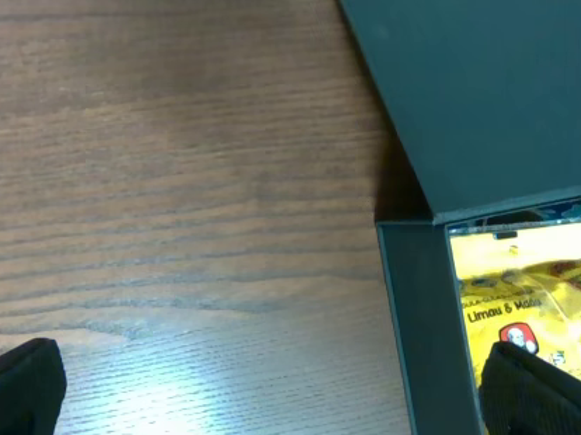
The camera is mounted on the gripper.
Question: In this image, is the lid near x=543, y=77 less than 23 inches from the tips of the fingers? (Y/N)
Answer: Y

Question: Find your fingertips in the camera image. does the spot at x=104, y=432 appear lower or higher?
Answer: lower

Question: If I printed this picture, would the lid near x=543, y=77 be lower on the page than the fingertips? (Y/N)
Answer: N

